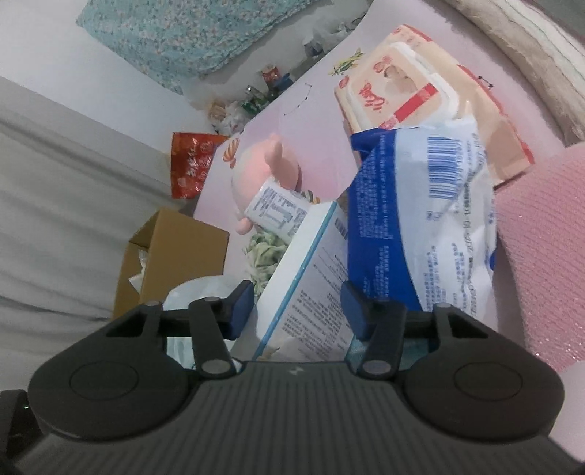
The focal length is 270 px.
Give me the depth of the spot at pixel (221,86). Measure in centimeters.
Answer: 156.9 cm.
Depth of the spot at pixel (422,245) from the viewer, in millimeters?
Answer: 133 mm.
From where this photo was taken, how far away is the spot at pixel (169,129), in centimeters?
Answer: 159.9 cm.
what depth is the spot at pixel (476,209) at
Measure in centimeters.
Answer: 12.3 cm.
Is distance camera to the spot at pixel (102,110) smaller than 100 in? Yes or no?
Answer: Yes.
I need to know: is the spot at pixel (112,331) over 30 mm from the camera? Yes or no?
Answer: Yes.
